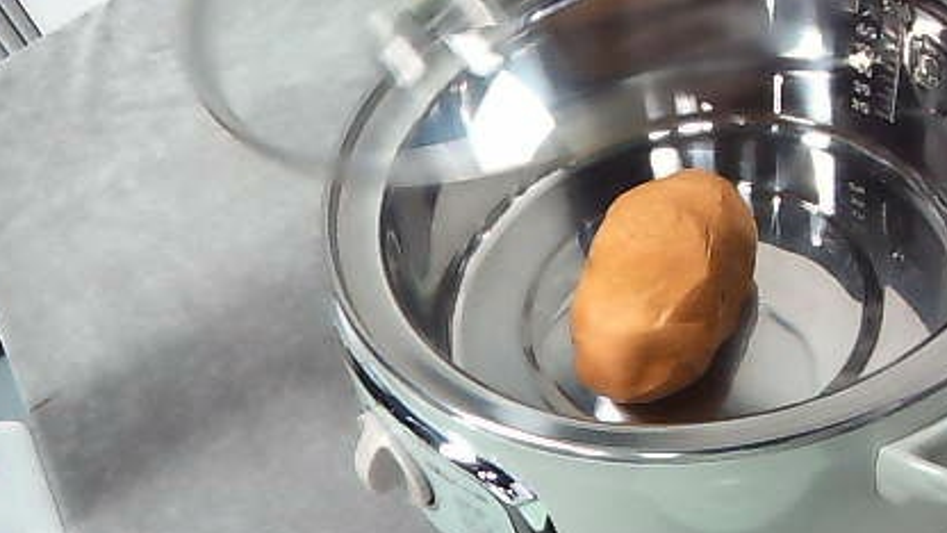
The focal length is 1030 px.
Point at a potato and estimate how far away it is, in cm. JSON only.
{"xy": [665, 283], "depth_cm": 34.3}
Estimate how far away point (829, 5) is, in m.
0.37
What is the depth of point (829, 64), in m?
0.38
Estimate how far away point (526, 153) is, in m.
0.44
